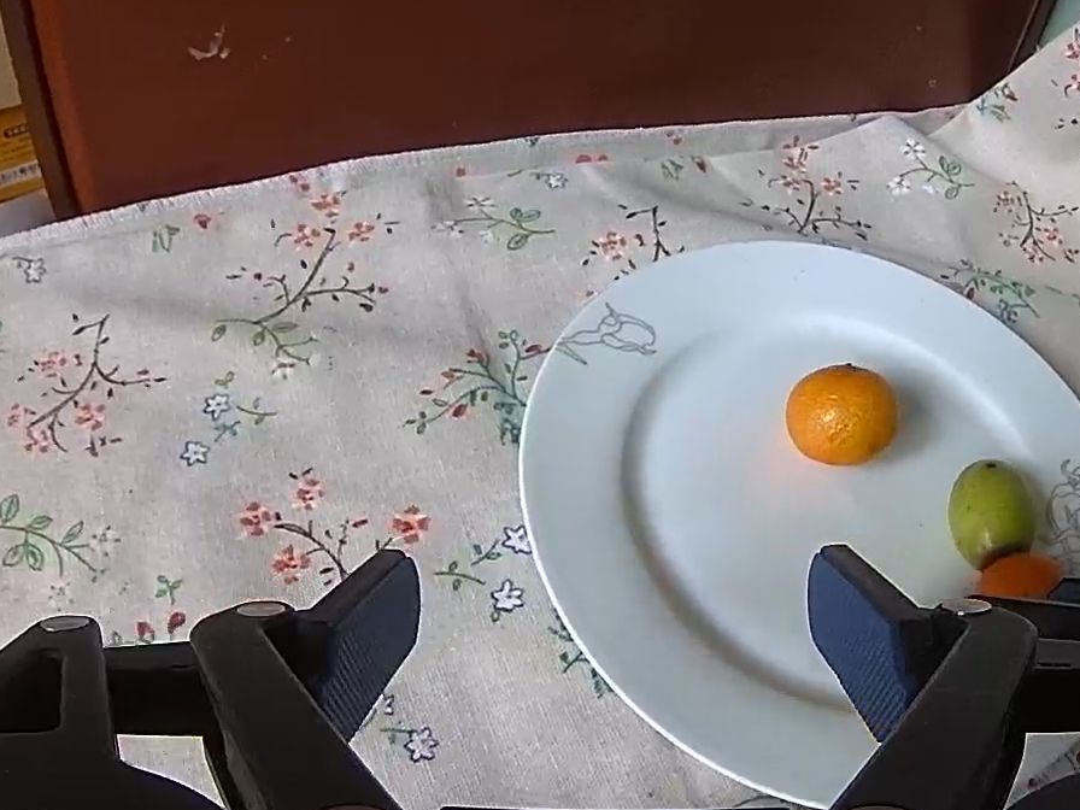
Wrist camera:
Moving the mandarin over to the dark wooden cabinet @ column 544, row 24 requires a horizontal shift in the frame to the left.
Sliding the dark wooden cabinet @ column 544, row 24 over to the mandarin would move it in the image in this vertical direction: down.
